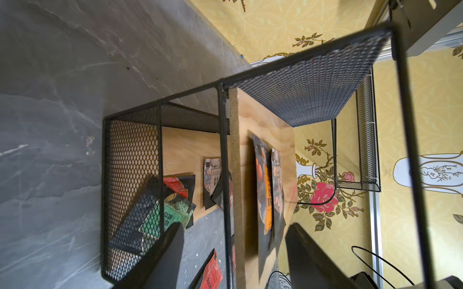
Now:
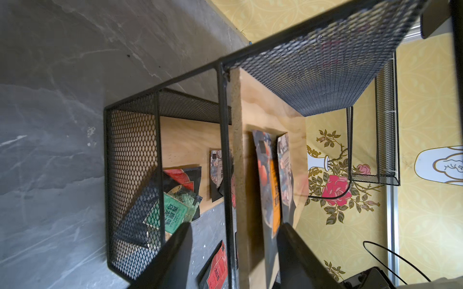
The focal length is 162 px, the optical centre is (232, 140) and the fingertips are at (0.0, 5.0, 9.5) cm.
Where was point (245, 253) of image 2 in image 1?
[242, 251]
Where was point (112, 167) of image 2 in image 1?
[110, 175]
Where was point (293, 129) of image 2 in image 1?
[282, 139]
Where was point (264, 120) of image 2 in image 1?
[258, 132]
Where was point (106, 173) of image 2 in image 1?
[103, 182]
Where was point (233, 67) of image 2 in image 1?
[231, 86]
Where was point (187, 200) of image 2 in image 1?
[181, 207]
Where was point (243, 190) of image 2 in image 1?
[240, 195]
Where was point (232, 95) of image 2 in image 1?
[230, 111]
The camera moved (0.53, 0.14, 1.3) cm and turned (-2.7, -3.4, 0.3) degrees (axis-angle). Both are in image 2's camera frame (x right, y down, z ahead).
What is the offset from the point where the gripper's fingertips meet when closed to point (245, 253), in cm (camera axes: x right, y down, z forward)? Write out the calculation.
In image 1: (242, 251)
Lens distortion: small
With the camera's turn undone = (242, 251) rotated by (2.7, 3.4, -0.3) degrees = (252, 241)
Parallax in y = 241 − 253 = -12 px
Pixels from centre = 241 − 140 = 101 px
Depth = (focal length × move down − pixels from centre × move ahead) / parallax = (162 × 0.14 − 101 × 1.3) / (-12) = (22.68 − 131.3) / (-12) = -108.62 / (-12) = 9.1 cm
Right of the camera ≈ 0.7 cm
Down from the camera ≈ 6.0 cm
Offset = (right, down, depth) − fingertips = (0.7, 6.0, 9.1) − (0.0, 5.0, 9.5) = (0.7, 1.0, -0.4) cm
Between the fingers? yes
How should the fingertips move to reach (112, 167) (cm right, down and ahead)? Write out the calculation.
In image 1: (110, 175)
Lens distortion: small
With the camera's turn undone = (110, 175) rotated by (2.7, 3.4, -0.3) degrees = (126, 166)
Parallax in x = 126 − 112 = 14 px
Pixels from centre = 126 − 232 = -106 px
Depth = (focal length × move right − pixels from centre × move ahead) / parallax = (162 × 0.53 − (-106) × 1.3) / 14 = (85.86 − (-137.8)) / 14 = 223.66 / 14 = 16.0 cm
Right of the camera ≈ -11.9 cm
Down from the camera ≈ 2.5 cm
Offset = (right, down, depth) − fingertips = (-11.9, 2.5, 16.0) − (0.0, 5.0, 9.5) = (-11.9, -2.5, 6.5) cm
Between the fingers? no
